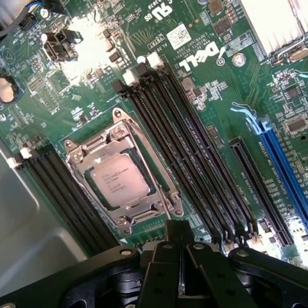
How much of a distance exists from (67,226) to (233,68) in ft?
0.670

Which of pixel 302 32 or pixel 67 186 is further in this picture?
pixel 67 186

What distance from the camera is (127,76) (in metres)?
0.163

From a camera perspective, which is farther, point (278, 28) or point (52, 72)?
point (52, 72)

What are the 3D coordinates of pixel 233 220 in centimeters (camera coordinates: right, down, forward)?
(6.2, 5.2, 19.4)

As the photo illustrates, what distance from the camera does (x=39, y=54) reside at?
195 millimetres

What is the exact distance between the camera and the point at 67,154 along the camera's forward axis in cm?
21.6

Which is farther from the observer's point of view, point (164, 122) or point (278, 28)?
point (164, 122)

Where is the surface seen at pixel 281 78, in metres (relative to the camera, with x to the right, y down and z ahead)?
(0.079, -0.047, 0.156)

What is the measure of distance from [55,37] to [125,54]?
0.165 feet

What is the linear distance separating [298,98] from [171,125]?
3.32 inches

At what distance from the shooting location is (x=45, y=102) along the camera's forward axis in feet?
0.685

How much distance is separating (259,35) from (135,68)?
74mm

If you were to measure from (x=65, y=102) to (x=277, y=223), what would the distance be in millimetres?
186

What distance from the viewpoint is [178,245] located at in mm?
111

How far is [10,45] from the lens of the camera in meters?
0.200

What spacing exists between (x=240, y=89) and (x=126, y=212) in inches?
5.23

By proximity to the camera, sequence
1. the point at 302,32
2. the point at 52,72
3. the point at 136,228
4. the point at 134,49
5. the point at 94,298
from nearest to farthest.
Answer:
the point at 94,298 → the point at 302,32 → the point at 134,49 → the point at 52,72 → the point at 136,228

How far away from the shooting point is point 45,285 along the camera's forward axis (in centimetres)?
8.0

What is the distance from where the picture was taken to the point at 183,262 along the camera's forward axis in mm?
111

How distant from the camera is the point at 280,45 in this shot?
142mm

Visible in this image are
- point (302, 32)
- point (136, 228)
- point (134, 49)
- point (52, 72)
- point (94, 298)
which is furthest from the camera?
point (136, 228)

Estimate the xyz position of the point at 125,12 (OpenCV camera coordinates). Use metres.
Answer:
(-0.019, -0.094, 0.167)
